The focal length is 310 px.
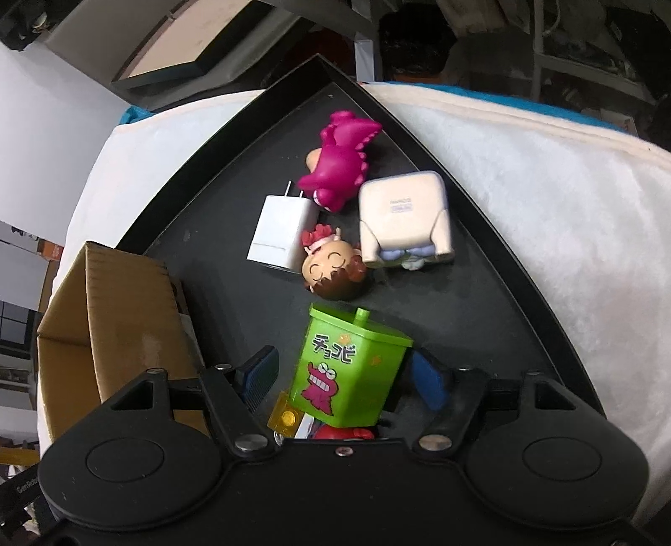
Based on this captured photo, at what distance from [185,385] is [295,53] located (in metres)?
0.537

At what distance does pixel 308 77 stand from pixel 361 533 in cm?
25.9

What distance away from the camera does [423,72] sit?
46.8cm

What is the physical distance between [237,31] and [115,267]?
0.444m

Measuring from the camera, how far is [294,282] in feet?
0.634

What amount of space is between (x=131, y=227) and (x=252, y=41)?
346mm

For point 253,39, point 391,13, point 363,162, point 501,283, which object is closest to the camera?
point 501,283

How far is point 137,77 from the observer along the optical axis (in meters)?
0.399

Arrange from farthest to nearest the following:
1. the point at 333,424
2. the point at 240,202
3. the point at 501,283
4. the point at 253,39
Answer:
the point at 253,39, the point at 240,202, the point at 501,283, the point at 333,424

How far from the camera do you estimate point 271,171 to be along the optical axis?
220mm

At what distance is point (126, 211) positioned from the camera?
334mm

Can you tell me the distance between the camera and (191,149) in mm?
288

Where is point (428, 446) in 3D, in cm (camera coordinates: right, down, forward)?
(1.7, 3.4, 5.4)

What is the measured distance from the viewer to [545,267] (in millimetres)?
135

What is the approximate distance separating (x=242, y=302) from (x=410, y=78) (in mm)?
521

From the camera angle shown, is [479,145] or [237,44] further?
[237,44]

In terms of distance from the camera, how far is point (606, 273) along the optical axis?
0.119 m

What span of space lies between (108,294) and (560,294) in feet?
0.822

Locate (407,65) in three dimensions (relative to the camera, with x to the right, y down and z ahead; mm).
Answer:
(117, -382, 468)

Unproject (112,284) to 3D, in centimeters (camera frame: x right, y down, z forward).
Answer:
(-14.3, 0.5, 15.5)

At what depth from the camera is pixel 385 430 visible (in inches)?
5.95

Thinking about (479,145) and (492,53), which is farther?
(492,53)

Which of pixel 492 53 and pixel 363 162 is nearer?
pixel 363 162
